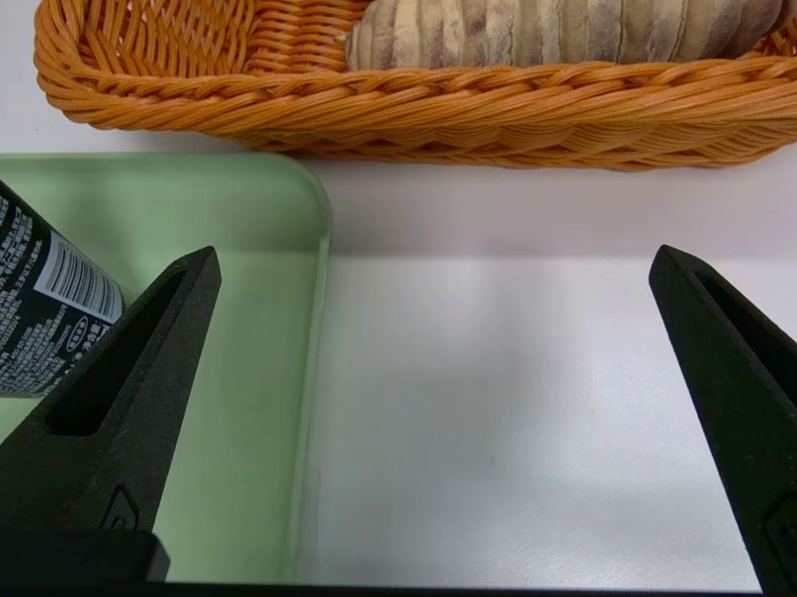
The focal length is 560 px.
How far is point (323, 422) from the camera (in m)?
0.219
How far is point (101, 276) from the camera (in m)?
0.198
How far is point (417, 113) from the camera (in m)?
0.155
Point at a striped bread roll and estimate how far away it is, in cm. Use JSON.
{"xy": [570, 20], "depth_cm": 17.5}
